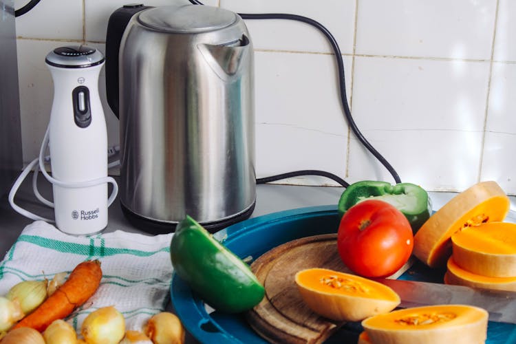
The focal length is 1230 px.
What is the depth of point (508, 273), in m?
1.161
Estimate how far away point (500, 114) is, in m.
1.429
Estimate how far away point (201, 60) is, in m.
1.234
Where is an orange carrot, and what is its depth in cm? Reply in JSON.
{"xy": [66, 296], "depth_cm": 115.5}
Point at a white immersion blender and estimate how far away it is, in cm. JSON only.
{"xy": [75, 144], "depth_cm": 126.3}
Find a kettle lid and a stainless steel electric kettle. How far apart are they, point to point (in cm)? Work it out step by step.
Kettle lid: pixel (187, 18), depth ≈ 125.6 cm
Stainless steel electric kettle: pixel (182, 114), depth ≈ 125.2 cm
Difference across the image ≈ 9.8 cm
Depth difference = 125.6 - 125.2 = 0.4 cm
Straight-line distance = sqrt(difference across the image^2 + depth difference^2) = sqrt(9.8^2 + 0.4^2) = 9.8 cm
